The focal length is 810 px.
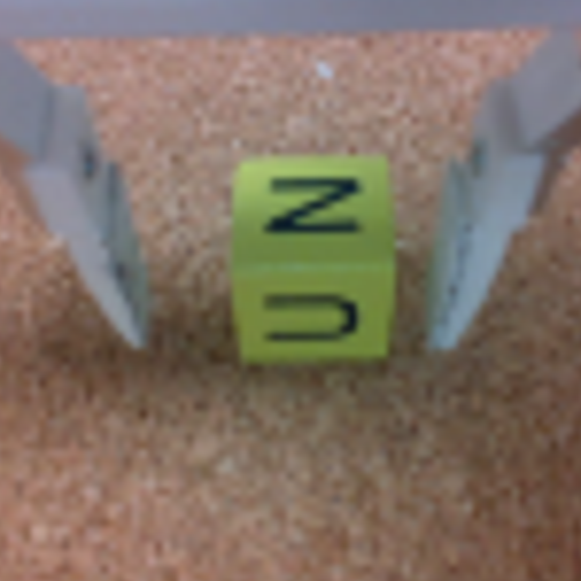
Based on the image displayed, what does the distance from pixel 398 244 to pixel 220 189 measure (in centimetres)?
5.4

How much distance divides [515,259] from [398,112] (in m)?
0.07

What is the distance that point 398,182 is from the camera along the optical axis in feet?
0.76

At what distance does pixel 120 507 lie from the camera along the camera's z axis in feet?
0.57

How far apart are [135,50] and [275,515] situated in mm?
173

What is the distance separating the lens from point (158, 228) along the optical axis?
0.738ft

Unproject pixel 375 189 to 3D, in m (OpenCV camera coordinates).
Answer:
(0.019, -0.022, 0.181)

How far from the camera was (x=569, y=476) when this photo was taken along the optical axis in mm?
173

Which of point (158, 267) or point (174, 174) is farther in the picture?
point (174, 174)

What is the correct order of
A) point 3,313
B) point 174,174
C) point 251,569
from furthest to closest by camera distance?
point 174,174, point 3,313, point 251,569

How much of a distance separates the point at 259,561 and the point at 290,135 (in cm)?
13.1

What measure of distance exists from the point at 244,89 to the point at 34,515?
0.15 m

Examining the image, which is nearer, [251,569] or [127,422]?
[251,569]

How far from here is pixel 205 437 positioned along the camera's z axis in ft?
0.60

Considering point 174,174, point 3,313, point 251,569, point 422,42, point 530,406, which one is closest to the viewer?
point 251,569

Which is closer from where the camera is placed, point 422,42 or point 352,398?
point 352,398

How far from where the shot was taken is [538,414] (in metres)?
0.18

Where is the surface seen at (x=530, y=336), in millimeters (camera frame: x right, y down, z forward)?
(58, 11, 196)

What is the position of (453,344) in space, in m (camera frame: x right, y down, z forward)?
(0.037, 0.012, 0.185)

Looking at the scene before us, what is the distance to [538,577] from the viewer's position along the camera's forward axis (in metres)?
0.16

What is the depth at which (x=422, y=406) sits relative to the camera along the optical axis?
0.607ft

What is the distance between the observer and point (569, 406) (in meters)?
0.18

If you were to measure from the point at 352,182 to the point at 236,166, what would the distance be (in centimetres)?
6.4
